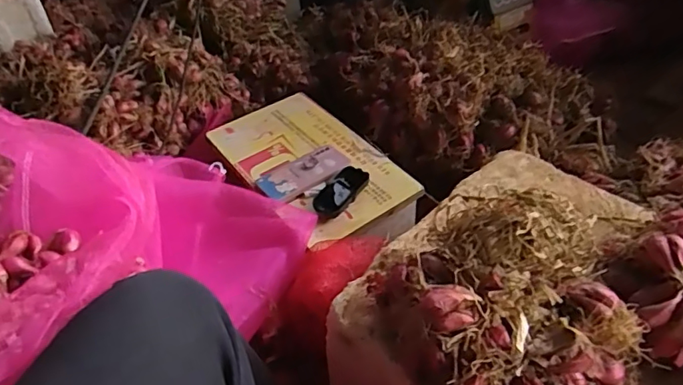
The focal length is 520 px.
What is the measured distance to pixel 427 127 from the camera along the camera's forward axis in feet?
3.418

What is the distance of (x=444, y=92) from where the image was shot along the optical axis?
103.3cm

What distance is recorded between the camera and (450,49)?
3.649 ft

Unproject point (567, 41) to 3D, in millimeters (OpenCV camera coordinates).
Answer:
(701, -468, 1616)

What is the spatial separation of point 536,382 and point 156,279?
337 millimetres

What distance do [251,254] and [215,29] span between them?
77.6cm

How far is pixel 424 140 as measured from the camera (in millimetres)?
1060

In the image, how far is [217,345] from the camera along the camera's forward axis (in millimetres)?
413

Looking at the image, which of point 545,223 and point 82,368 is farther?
point 545,223

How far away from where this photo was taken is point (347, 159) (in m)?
0.964

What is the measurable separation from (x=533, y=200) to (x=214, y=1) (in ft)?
3.723

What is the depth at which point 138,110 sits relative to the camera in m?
1.078

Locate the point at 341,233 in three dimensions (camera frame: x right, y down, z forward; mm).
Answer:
(-1, 68, 861)

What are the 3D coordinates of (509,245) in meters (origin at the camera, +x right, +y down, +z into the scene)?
(0.158, 0.050, 0.489)

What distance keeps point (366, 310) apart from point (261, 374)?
16.6 centimetres

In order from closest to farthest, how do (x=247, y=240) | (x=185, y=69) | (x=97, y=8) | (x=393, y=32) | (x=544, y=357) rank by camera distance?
(x=544, y=357) < (x=247, y=240) < (x=185, y=69) < (x=393, y=32) < (x=97, y=8)

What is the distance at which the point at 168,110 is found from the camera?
110.8 cm

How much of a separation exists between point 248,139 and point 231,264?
1.097 ft

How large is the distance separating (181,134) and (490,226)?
2.734ft

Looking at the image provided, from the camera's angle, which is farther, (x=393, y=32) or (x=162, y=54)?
(x=393, y=32)

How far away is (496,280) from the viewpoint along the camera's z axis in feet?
1.549

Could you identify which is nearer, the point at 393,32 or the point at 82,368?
the point at 82,368

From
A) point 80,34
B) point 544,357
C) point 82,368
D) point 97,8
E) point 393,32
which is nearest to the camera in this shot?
point 82,368
